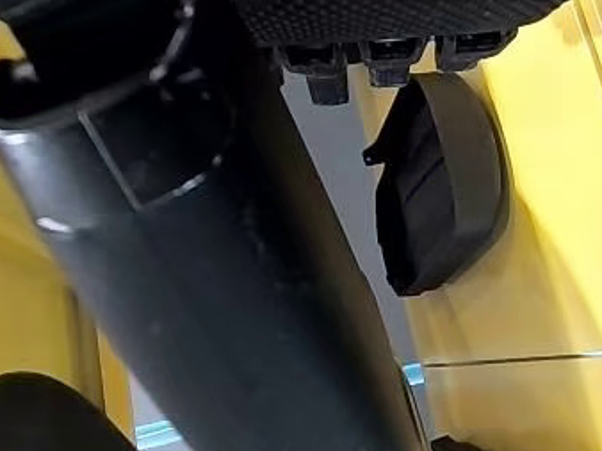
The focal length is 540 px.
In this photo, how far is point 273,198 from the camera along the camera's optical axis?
6.1 cm

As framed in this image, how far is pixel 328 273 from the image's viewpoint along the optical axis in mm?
67

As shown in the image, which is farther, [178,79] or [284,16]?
[284,16]

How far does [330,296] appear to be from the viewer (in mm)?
66

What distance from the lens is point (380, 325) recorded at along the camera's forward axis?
0.076 m

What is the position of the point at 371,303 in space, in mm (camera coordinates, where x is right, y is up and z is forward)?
(10, -11, 76)

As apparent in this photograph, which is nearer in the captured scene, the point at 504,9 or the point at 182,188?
the point at 182,188

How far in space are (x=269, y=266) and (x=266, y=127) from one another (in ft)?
0.052

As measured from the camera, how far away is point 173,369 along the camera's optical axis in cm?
6.7

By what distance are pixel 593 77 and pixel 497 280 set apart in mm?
201

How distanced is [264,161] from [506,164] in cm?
34.9

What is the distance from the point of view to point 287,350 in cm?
6.4

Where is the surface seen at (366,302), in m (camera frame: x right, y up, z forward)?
(0.009, -0.011, 0.073)

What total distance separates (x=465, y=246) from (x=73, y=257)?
0.379 m

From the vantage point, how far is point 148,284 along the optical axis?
0.203 ft

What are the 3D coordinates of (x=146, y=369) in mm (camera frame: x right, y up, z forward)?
(-19, -18, 69)

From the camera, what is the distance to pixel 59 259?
0.209 feet

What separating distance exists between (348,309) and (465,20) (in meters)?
0.048

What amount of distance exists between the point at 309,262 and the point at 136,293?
0.020m

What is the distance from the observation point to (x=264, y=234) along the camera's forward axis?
6.1 centimetres
